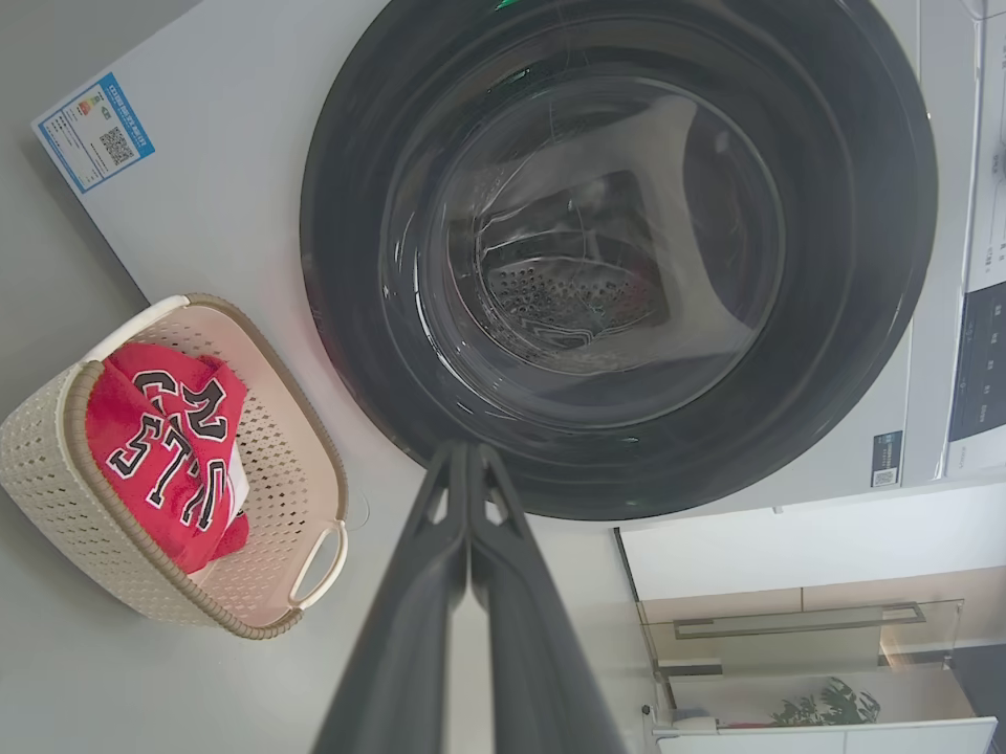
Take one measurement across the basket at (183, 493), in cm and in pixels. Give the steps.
Physical size ≈ 22.3 cm
Edges: (84, 570), (306, 400)
Size in pixels = √((306 - 84)² + (570 - 400)²) = 280 px
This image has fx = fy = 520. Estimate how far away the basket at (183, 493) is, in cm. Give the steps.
Distance from the camera = focal length × physical size / size in pixels = 520 × 22.3 / 280 = 41.4 cm
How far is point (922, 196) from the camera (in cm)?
32.0
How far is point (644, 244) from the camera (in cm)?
42.3
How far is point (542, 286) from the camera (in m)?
0.460
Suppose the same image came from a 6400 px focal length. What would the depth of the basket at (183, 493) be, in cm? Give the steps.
Distance from the camera = focal length × physical size / size in pixels = 6400 × 22.3 / 280 = 509.7 cm
